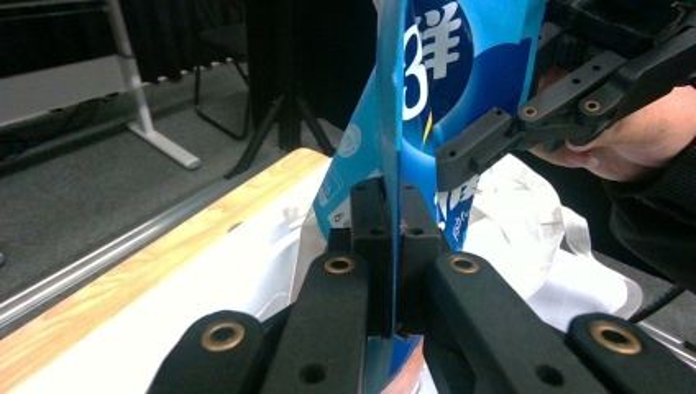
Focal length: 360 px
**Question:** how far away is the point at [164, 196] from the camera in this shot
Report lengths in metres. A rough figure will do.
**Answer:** 1.43

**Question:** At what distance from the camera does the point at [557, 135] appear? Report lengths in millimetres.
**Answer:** 159

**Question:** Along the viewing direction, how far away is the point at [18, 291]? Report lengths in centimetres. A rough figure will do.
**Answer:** 106

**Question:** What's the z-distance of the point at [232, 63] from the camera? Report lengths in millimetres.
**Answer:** 2494

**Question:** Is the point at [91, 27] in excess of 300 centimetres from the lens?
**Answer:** No.

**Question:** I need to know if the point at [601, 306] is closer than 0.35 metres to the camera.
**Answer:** No.

